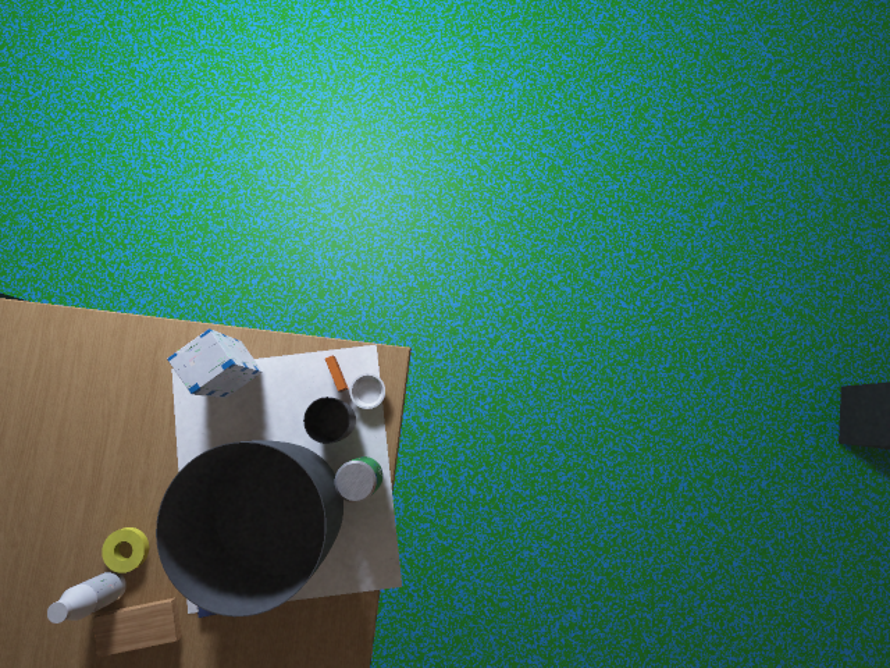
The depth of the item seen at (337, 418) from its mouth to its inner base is 10 centimeters.
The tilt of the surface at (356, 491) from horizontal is 1°.
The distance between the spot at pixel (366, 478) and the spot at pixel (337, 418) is 17 centimeters.
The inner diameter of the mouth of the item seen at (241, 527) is 24 centimeters.
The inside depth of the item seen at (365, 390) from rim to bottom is 2 centimeters.
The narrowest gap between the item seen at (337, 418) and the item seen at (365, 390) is 1 centimeter.
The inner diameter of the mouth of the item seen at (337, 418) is 7 centimeters.
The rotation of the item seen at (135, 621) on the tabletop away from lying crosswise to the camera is 11°.
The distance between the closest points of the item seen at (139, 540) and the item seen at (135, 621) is 6 centimeters.
